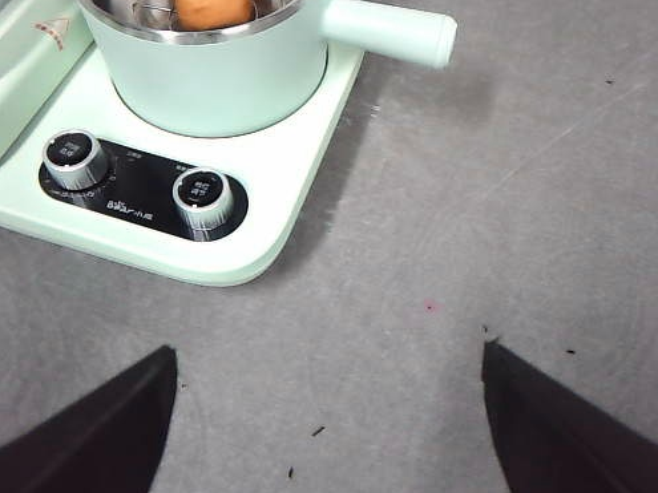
**Question:** Let me check the distance from pixel (170,180) to pixel (265,368).
1: 0.283 m
2: 0.131 m
3: 0.061 m
**Answer:** 2

**Question:** How far does the camera sit from pixel (265,368)?
1: 1.487 m
2: 0.746 m
3: 0.374 m
**Answer:** 3

**Question:** How much distance separates the camera from pixel (173,12)?
1: 0.664 m
2: 0.396 m
**Answer:** 2

**Question:** What distance is there between pixel (173,12) and pixel (434,316)?
1: 0.266 m
2: 0.423 m
**Answer:** 1

**Question:** Depth reading at pixel (170,180)?
1: 0.100 m
2: 0.192 m
3: 0.371 m
4: 0.052 m
**Answer:** 3

**Question:** Can you tell how far pixel (434,316) is from the camera?
1: 0.804 m
2: 0.192 m
3: 0.393 m
**Answer:** 3

**Question:** Range to pixel (360,400)?
1: 0.366 m
2: 0.206 m
3: 0.116 m
**Answer:** 1

